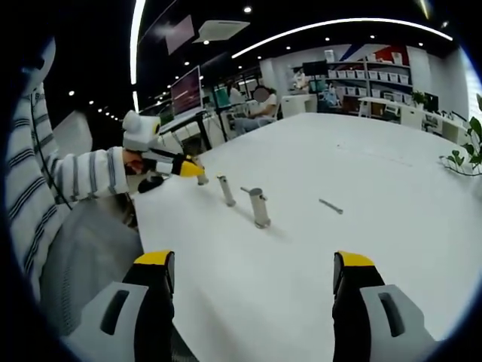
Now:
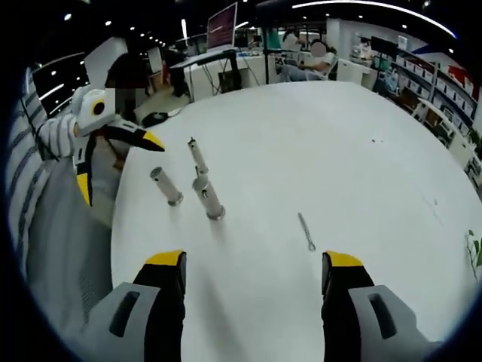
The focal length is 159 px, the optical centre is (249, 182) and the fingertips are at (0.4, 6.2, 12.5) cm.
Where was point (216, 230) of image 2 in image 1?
[271, 233]
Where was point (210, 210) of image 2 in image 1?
[259, 218]
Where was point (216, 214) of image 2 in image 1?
[264, 222]
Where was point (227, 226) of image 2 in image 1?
[278, 228]
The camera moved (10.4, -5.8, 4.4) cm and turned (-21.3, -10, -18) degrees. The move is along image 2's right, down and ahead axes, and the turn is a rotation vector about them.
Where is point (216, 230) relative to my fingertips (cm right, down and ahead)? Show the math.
In image 1: (271, 233)
Lens distortion: small
Corrected for the turn = (271, 233) rotated by (21.3, 10, 18) degrees = (290, 182)
Disparity in x = 290 − 216 = 74 px
Pixels from centre = 290 − 249 = 41 px
Depth = (focal length × move right − pixels from centre × move ahead) ÷ disparity = (159 × 10.4 − 41 × 4.4) ÷ 74 = (1653.6 − 180.4) ÷ 74 = 1473.2 ÷ 74 = 19.9 cm
Right of the camera ≈ -4.3 cm
Down from the camera ≈ 6.2 cm
From the fingertips = (right, down, depth) − fingertips = (-4.3, 6.2, 19.9) − (0.4, 6.2, 12.5) = (-4.7, 0.0, 7.4) cm
Between the fingers? no
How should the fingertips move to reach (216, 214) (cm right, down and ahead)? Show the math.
In image 1: (264, 222)
Lens distortion: small
Corrected for the turn = (264, 222) rotated by (21.3, 10, 18) degrees = (288, 170)
Disparity in x = 288 − 216 = 72 px
Pixels from centre = 288 − 249 = 39 px
Depth = (focal length × move right − pixels from centre × move ahead) ÷ disparity = (159 × 10.4 − 39 × 4.4) ÷ 72 = (1653.6 − 171.6) ÷ 72 = 1482 ÷ 72 = 20.6 cm
Right of the camera = (x − centre x) × depth ÷ focal length = (216 − 249) × 20.6 ÷ 159 = -4.3 cm
Down from the camera = (y − centre y) × depth ÷ focal length = (214 − 182) × 20.6 ÷ 159 = 4.1 cm
From the fingertips = (right, down, depth) − fingertips = (-4.3, 4.1, 20.6) − (0.4, 6.2, 12.5) = (-4.7, -2.1, 8.1) cm
Between the fingers? no
